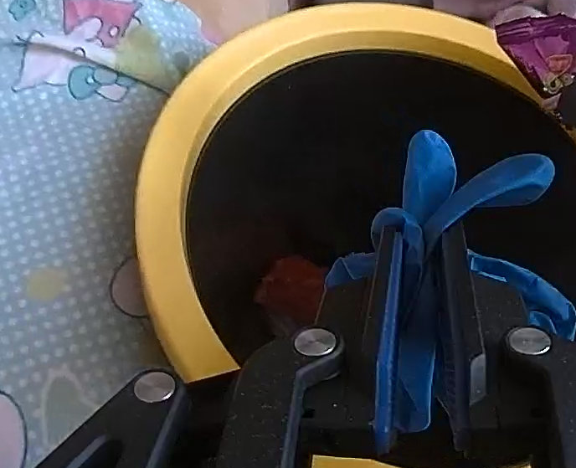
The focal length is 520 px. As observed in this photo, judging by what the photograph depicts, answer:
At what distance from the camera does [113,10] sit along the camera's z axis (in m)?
0.27

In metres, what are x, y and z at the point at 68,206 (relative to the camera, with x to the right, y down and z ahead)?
(-0.102, -0.008, 0.222)

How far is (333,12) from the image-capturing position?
0.881 feet

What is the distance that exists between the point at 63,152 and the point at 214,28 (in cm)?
16.7

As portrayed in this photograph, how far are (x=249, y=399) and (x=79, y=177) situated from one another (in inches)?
7.44

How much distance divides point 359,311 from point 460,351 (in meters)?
0.02

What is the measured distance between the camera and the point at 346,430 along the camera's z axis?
0.07 metres

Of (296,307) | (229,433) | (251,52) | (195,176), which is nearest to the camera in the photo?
(229,433)

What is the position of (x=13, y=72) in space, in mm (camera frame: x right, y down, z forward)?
(-156, -76, 246)

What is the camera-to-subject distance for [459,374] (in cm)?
7.6

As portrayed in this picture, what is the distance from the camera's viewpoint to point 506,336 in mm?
78

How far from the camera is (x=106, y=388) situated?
0.654 ft

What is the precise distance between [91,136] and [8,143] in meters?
0.04

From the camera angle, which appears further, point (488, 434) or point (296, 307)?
point (296, 307)

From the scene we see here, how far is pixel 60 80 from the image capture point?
250mm

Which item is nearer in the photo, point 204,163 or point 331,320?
point 331,320

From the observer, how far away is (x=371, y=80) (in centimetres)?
29.4

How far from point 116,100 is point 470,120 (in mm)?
214

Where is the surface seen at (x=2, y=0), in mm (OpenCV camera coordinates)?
(-192, -130, 268)

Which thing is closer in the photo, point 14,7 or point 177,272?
point 177,272

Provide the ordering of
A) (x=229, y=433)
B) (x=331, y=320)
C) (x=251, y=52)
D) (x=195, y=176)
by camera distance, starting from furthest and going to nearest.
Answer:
(x=251, y=52) → (x=195, y=176) → (x=331, y=320) → (x=229, y=433)

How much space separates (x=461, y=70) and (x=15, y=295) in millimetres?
273

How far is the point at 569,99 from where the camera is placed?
0.17 meters
